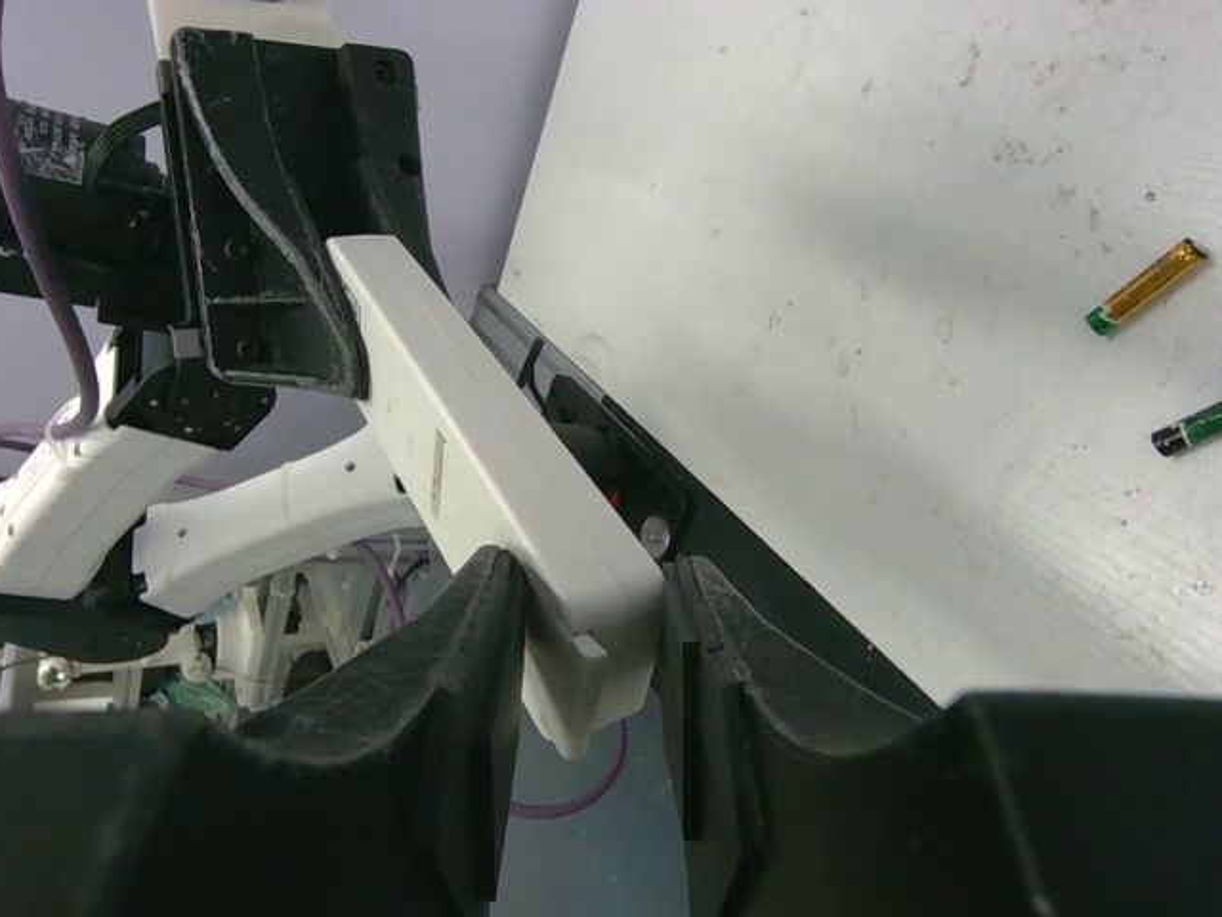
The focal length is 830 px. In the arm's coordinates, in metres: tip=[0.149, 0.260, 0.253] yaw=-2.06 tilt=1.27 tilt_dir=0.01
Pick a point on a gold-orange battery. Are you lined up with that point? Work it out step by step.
Gold-orange battery: pixel (1175, 266)
Going straight down, the gripper lands at: (1204, 558)
Offset right in the picture: about 0.001 m
Offset up in the picture: about 0.104 m
Picture right, in the arm's axes = (cos(yaw), sin(yaw)) = (cos(-2.06), sin(-2.06)) = (-0.470, -0.883)
Picture up, in the arm's axes = (-sin(yaw), cos(yaw)) = (0.883, -0.470)
Move = offset right * picture right + offset up * picture up = 0.001 * (-0.470, -0.883) + 0.104 * (0.883, -0.470) = (0.091, -0.050) m
Target = tip + move = (0.149, 0.260) + (0.091, -0.050) = (0.240, 0.210) m
Distance to move = sqrt(0.091^2 + (-0.050)^2) = 0.104 m
Lined up (within 0.02 m)? 0.104 >= 0.02, so no
